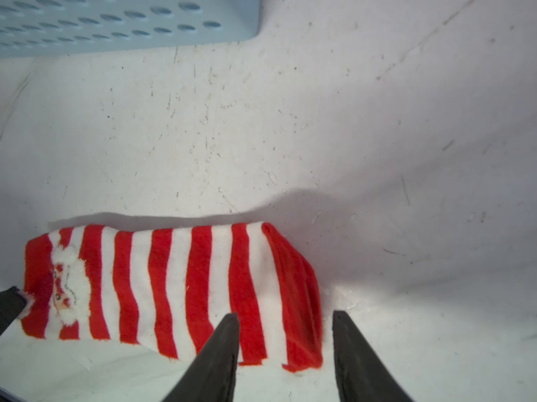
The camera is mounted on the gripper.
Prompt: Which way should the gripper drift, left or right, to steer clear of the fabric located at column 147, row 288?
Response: Right.

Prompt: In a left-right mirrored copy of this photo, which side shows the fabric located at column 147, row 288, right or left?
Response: Right.

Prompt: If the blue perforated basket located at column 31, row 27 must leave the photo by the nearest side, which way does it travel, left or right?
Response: Left.

